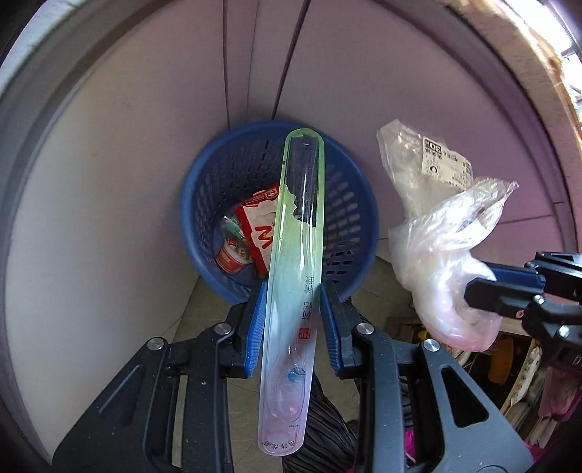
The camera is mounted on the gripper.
| camera-to-spot at pixel (x=298, y=160) distance | 0.150 metres |
| 3D distance between the red-and-white carton @ (x=258, y=226) and the spot at pixel (x=154, y=168) | 0.231 metres |
| measured depth of the pale wall @ (x=108, y=181) | 0.120 metres |
| the tiled floor @ (x=203, y=320) depth from viewpoint | 0.668 metres |
| the red-and-white carton @ (x=258, y=226) z-depth | 0.393 metres |
